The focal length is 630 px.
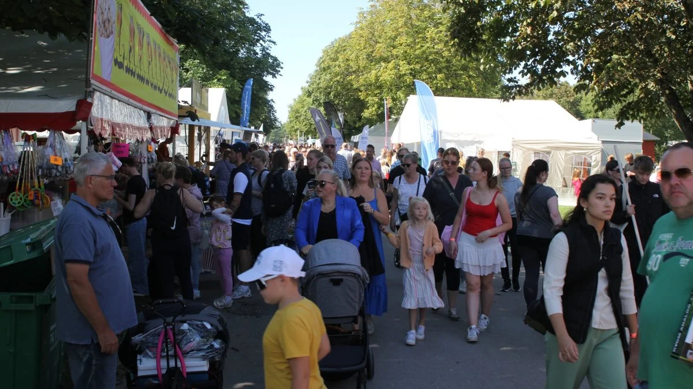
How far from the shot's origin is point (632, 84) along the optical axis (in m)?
12.7

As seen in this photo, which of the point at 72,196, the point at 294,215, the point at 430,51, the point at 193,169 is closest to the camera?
the point at 72,196

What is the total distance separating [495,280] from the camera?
1057cm

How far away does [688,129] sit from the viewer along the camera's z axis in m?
11.8

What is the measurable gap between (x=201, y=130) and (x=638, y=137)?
31.8 m

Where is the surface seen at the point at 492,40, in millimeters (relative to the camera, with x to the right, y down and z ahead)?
(3059, -3235, 13320)

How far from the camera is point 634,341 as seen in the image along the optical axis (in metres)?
3.35

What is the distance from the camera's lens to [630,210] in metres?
5.89

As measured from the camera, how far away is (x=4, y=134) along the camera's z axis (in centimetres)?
676

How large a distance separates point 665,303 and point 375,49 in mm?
48077

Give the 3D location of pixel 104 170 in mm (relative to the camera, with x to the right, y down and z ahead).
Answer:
(-1461, -143, 3838)

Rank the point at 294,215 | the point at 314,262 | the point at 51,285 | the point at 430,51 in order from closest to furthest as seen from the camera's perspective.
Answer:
the point at 51,285 < the point at 314,262 < the point at 294,215 < the point at 430,51

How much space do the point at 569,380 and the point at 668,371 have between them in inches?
34.3

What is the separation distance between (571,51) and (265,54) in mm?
37519

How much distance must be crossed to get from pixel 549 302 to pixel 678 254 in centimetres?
83

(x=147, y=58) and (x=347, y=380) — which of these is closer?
(x=347, y=380)

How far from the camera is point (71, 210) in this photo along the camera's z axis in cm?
369

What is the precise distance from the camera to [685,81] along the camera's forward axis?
464 inches

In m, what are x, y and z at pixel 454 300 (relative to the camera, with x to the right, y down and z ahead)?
(1.33, 1.30, 7.78)

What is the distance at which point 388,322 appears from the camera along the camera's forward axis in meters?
7.72

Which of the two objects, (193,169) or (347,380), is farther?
(193,169)

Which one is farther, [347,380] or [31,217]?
[31,217]

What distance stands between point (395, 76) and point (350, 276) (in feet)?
137
